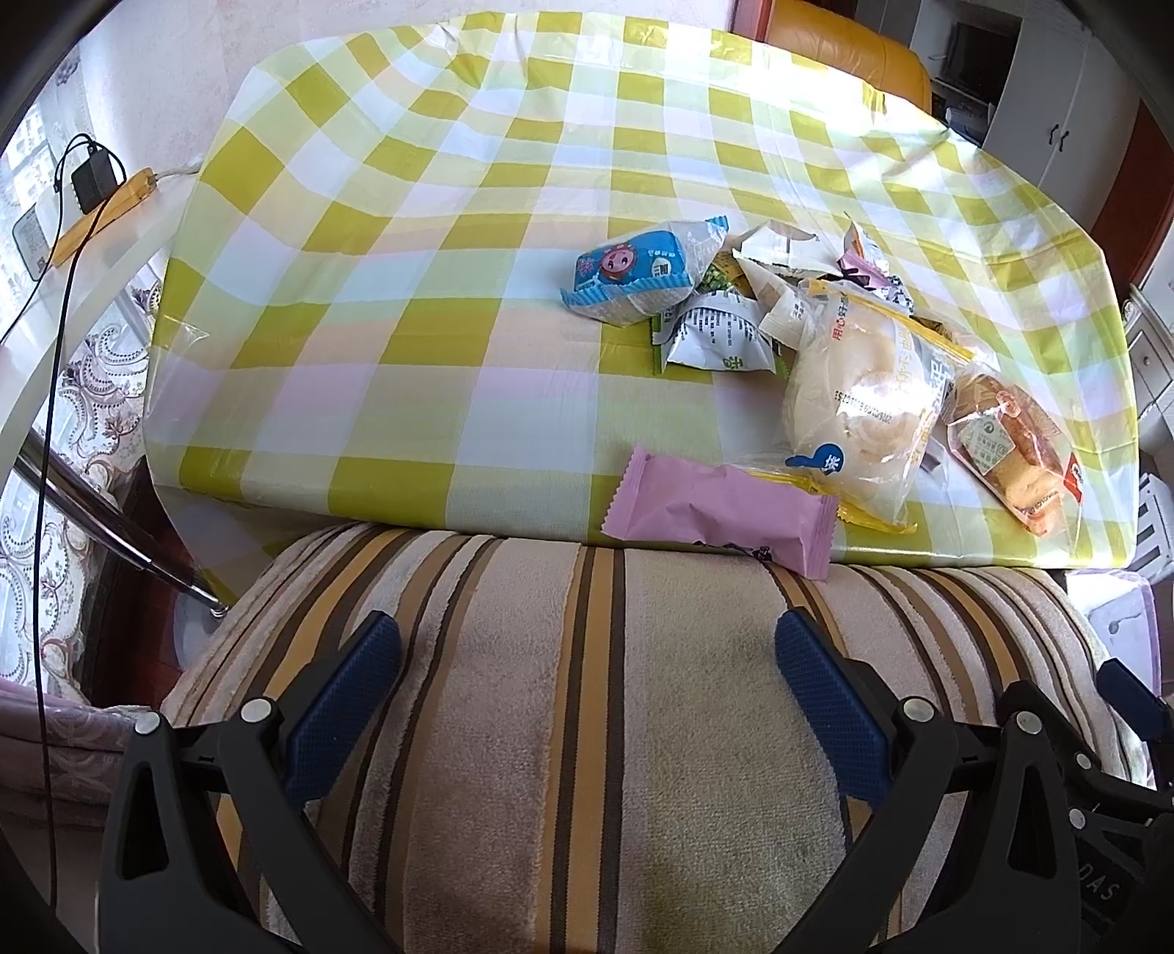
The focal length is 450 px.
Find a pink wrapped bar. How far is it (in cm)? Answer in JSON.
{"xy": [722, 511], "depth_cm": 15.8}
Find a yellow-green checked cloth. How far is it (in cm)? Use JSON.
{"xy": [441, 221], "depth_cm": 28.8}
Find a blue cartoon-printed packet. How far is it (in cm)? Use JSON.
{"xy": [634, 272], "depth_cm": 19.4}
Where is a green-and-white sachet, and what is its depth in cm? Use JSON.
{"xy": [715, 335], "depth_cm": 19.9}
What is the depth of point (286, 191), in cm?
23.1
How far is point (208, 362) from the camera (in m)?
0.204
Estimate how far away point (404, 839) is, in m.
0.068
